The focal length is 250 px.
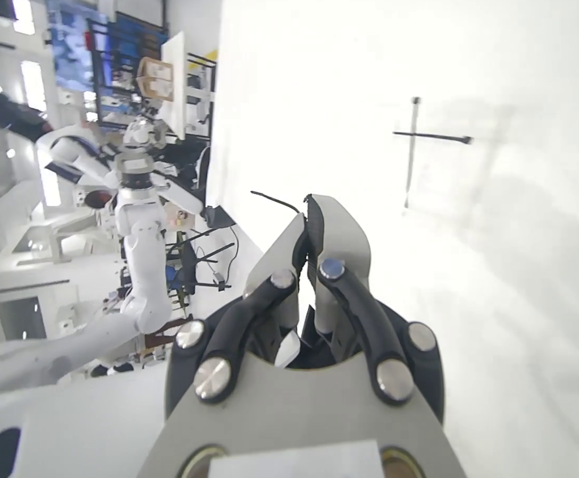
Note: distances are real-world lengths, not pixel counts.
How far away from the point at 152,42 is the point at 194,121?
2011 mm

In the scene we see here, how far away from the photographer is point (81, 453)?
38.0 cm

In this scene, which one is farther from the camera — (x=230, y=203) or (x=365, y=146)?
(x=230, y=203)

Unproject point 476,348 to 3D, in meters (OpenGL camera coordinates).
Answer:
(0.153, -0.088, -0.187)

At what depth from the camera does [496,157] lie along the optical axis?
158mm

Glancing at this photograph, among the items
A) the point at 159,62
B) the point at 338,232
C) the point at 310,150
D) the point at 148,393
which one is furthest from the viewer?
the point at 159,62

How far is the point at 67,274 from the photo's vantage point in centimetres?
483.4

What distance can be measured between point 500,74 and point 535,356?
203 millimetres

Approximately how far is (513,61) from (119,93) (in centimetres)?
470.0

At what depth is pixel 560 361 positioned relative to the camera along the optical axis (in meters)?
0.146

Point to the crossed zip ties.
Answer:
(414,134)

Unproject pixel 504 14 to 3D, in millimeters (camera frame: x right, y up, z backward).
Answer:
(155, 162, -140)

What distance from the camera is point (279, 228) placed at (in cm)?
43.2

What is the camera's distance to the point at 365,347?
0.065 m

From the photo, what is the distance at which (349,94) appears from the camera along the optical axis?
267 millimetres

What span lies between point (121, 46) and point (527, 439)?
5172 mm

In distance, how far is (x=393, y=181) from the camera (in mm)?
233

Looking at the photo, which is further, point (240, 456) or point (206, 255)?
point (206, 255)
